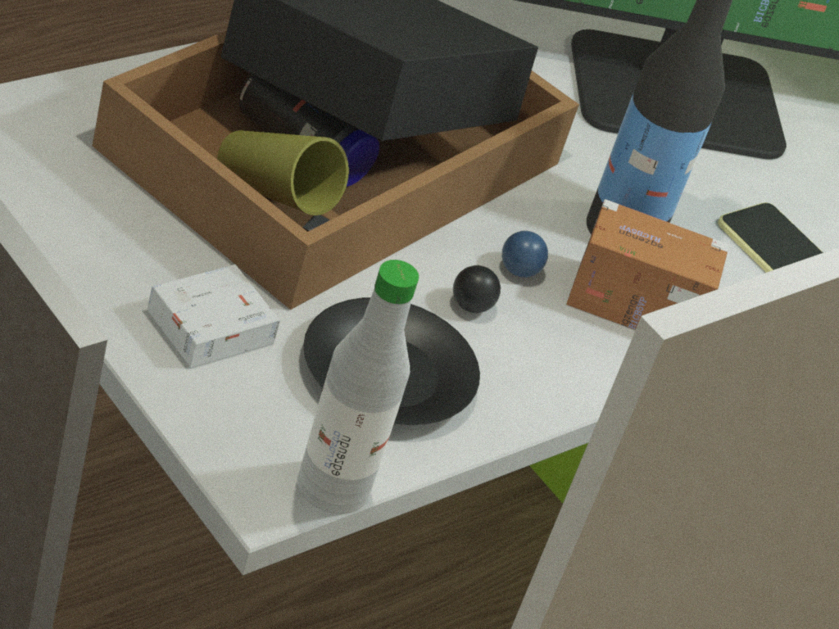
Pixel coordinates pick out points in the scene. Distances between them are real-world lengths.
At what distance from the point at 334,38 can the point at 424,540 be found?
45.65 inches

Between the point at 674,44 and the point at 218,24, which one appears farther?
the point at 218,24

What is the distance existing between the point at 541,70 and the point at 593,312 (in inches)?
14.71

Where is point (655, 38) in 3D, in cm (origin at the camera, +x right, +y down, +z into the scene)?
(25.6, -30.0, 230.3)

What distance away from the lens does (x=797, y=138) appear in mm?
2226

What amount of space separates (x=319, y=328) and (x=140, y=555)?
3.370ft

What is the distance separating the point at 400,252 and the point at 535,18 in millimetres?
452

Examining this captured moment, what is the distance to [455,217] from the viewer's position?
1.984 m

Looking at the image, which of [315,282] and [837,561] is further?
[315,282]

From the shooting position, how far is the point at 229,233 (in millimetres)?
1858

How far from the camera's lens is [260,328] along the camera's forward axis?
1779mm

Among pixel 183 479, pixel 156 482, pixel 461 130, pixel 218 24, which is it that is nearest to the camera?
pixel 183 479

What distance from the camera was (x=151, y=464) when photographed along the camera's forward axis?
2.874 metres

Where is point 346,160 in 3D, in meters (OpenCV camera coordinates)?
(-0.064, -0.136, 1.886)

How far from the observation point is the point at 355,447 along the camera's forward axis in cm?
162.9

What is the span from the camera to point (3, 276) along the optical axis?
4.526 feet

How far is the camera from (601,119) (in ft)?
7.045

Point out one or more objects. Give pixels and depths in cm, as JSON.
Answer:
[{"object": "monitor", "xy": [746, 78], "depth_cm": 226.8}, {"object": "ball", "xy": [524, 254], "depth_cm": 192.0}]
